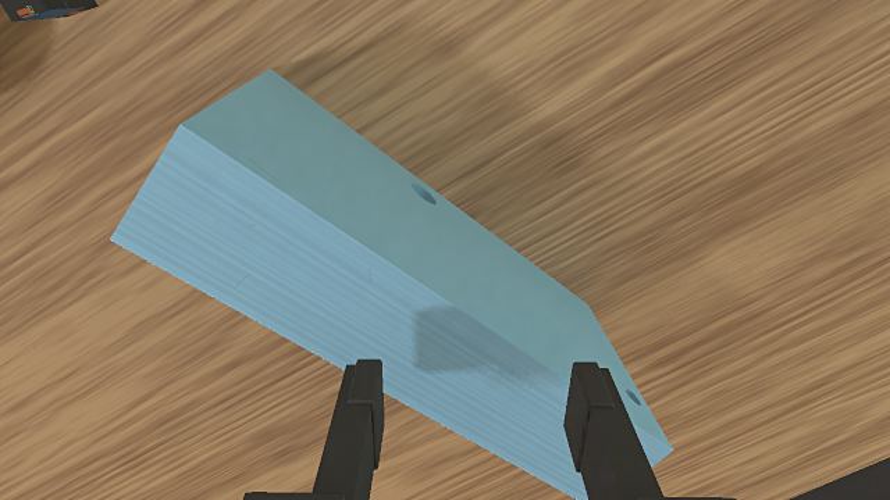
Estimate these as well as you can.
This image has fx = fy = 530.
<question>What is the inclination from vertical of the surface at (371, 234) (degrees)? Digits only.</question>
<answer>0</answer>
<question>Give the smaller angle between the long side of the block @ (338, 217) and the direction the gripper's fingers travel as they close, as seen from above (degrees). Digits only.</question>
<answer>38</answer>
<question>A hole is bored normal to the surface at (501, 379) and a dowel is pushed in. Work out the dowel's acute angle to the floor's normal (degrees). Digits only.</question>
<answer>0</answer>
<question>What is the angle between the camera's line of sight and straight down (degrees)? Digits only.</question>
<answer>27</answer>
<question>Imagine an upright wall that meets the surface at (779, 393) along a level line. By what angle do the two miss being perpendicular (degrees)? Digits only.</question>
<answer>0</answer>
